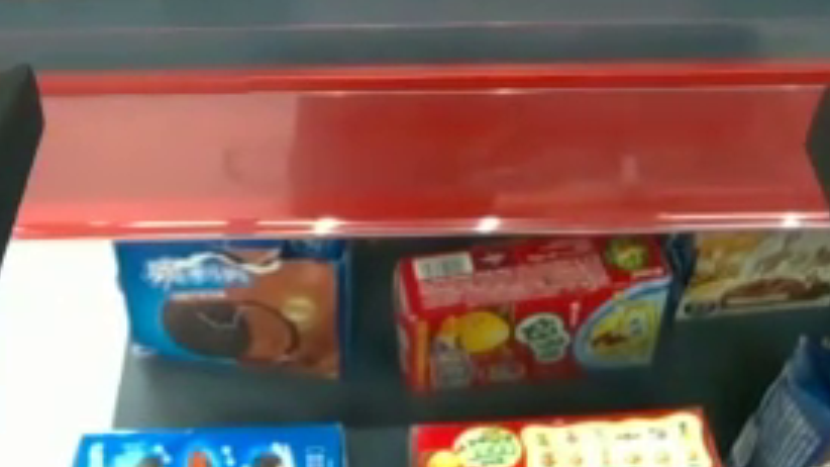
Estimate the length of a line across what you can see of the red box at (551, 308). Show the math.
Real size ≈ 14.4 cm
Opposite edges: (399, 321), (667, 299)
Size in the image = √((667 − 399)² + (321 − 299)²) = 269 px
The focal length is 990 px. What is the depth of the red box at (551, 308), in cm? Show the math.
Distance = focal length × real size / size in the image = 990 × 14.4 / 269 = 53.0 cm
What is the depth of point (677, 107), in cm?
20.7
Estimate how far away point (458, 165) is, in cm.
21.3
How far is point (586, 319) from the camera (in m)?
0.531
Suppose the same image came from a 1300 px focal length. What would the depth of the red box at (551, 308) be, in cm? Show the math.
Distance = focal length × real size / size in the image = 1300 × 14.4 / 269 = 69.6 cm
